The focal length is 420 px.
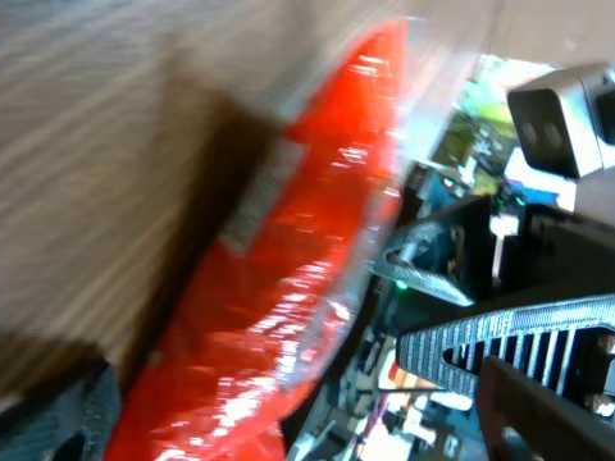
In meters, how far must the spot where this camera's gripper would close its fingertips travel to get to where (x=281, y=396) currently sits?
0.016

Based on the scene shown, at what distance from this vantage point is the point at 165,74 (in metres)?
0.082

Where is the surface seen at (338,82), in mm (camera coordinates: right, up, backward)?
(8, 37, -104)

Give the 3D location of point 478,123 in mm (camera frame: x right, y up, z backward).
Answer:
(832, 522, -2041)

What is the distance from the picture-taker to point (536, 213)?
219 millimetres

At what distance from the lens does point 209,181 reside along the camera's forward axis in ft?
0.357

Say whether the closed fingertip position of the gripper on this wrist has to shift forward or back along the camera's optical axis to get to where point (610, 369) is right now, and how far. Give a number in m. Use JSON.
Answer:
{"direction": "forward", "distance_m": 0.037}

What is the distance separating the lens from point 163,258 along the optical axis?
0.102 metres

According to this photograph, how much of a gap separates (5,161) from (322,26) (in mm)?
106

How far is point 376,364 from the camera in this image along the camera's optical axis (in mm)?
353

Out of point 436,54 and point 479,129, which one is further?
point 479,129

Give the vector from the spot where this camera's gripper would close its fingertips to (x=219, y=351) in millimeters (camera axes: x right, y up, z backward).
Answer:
(-18, 5, -5)

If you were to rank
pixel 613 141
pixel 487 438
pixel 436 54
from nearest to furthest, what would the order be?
pixel 487 438 → pixel 613 141 → pixel 436 54

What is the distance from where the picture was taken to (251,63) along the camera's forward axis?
0.350 ft

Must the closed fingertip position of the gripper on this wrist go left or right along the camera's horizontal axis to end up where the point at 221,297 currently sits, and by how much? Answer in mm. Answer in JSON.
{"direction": "left", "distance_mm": 18}

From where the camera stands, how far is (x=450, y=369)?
0.461ft

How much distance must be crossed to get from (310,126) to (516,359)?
0.337ft

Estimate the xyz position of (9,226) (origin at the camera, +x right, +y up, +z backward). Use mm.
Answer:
(-47, 1, -63)

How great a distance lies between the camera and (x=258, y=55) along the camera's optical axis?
108 mm

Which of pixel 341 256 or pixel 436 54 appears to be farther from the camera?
pixel 436 54

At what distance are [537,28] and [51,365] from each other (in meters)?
0.773

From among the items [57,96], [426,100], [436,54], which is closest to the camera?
[57,96]

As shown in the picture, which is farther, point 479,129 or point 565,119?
point 479,129

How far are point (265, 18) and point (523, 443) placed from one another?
112 millimetres

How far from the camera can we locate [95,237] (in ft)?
0.262

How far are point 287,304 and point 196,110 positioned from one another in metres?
0.050

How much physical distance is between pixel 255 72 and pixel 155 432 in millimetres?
93
